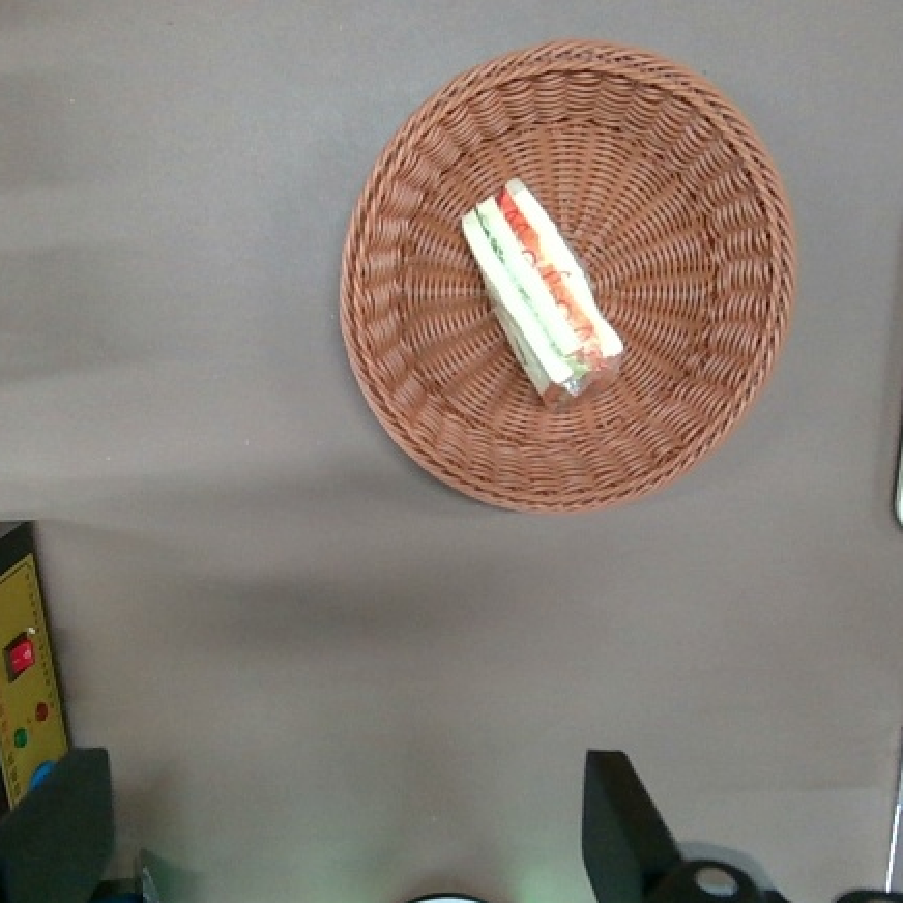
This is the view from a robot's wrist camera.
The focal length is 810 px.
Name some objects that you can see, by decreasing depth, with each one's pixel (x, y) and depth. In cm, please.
- round wicker basket: [676, 210], 54.3 cm
- wrapped sandwich: [545, 305], 47.3 cm

